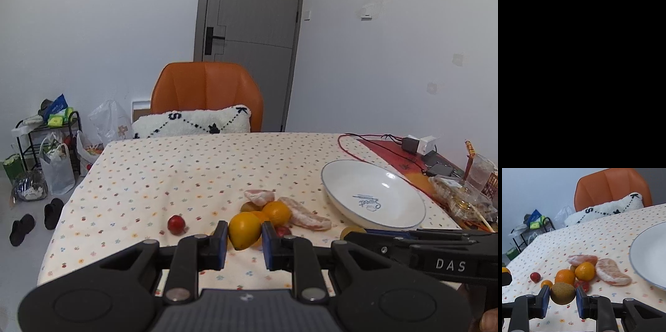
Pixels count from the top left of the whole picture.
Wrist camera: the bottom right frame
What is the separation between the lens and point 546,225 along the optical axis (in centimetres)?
206.5

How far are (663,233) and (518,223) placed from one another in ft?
7.728

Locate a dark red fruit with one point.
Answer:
(583, 285)

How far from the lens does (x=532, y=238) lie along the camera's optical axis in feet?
6.671

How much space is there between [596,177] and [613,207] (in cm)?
25.4

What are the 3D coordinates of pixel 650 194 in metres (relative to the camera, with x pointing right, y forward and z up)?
(0.397, 0.821, 0.320)

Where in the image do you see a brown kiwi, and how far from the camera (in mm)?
(562, 294), 129 mm

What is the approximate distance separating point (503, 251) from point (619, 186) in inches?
99.40

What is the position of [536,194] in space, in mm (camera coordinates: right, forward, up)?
(-635, 1991, 772)

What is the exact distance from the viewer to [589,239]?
0.464 metres

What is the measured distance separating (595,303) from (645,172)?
189.7 cm

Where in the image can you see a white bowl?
(654, 281)

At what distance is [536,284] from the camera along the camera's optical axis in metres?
0.346

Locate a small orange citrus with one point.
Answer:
(547,283)

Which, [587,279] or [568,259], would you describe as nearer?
[587,279]

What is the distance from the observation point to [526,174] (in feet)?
6.075

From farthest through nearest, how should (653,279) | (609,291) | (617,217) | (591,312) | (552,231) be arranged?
(552,231) → (617,217) → (609,291) → (653,279) → (591,312)

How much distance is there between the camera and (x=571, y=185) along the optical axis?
1.847m

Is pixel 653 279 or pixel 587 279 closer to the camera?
pixel 653 279

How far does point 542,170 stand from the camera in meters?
1.795

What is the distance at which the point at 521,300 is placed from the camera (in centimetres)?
8.4
